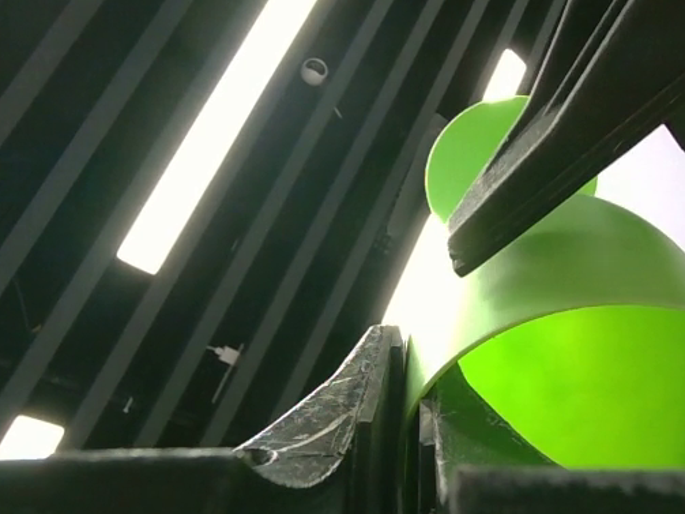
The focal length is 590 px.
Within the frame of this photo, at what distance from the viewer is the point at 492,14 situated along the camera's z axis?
2860 mm

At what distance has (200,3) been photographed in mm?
2221

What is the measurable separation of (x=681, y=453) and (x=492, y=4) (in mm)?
3114

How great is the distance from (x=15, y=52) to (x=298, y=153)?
0.939 meters

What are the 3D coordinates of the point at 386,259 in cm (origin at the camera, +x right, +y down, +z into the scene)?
(19.5, 1.2, 252.8)

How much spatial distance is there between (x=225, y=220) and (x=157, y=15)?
72.8cm

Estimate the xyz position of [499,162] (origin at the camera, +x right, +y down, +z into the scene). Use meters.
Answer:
(0.033, -0.020, 0.119)

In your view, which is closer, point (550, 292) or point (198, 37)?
point (550, 292)

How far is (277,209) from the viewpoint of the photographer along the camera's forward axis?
2295mm

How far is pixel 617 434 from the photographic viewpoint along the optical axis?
0.470 feet

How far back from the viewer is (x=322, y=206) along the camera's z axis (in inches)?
94.33

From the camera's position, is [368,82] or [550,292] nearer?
[550,292]

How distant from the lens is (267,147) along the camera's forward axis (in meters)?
2.354

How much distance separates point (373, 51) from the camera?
2.586 meters

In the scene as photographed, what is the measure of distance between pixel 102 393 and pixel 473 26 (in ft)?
7.276

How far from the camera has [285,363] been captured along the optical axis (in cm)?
235.9

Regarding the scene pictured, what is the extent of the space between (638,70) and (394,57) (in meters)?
2.674

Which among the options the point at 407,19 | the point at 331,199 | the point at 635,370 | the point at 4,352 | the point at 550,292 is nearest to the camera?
the point at 550,292

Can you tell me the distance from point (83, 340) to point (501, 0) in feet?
7.939

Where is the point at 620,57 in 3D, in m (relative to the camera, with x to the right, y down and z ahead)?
(0.049, -0.035, 0.096)

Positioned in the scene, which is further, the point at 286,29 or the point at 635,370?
the point at 286,29

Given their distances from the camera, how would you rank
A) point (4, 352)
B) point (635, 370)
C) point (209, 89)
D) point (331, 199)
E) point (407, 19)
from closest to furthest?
point (635, 370), point (4, 352), point (209, 89), point (331, 199), point (407, 19)

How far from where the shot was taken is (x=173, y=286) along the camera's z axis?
7.074 feet
